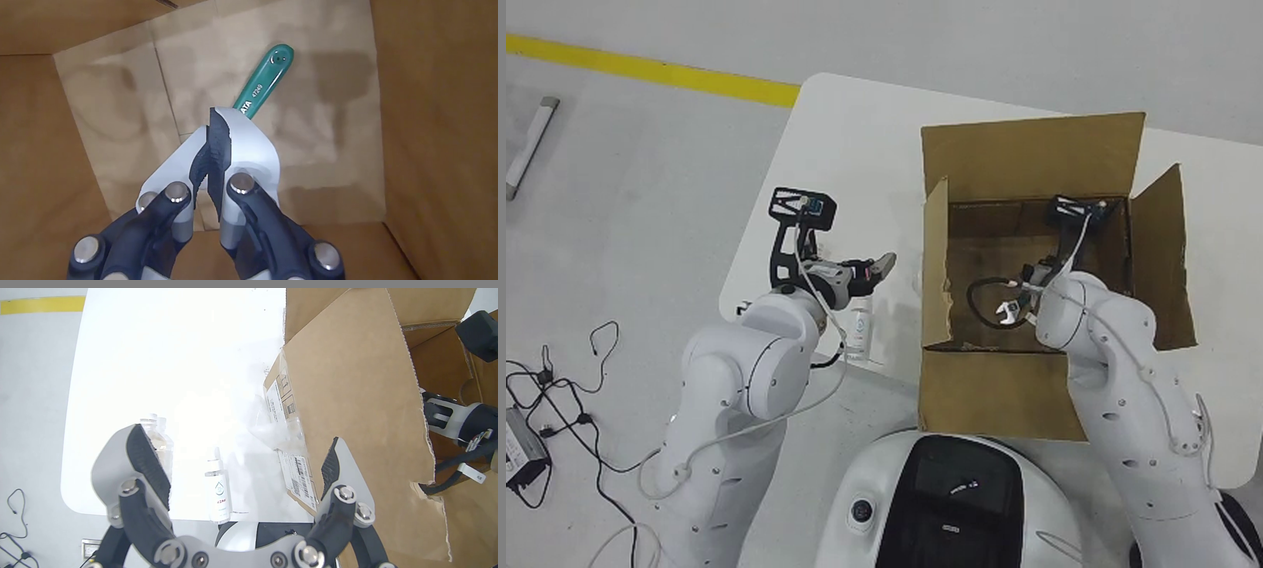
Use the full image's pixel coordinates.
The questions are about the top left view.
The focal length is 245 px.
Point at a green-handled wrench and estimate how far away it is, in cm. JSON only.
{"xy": [264, 78], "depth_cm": 19.3}
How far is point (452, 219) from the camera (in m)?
0.113
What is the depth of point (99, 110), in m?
0.249
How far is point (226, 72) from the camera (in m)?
0.208
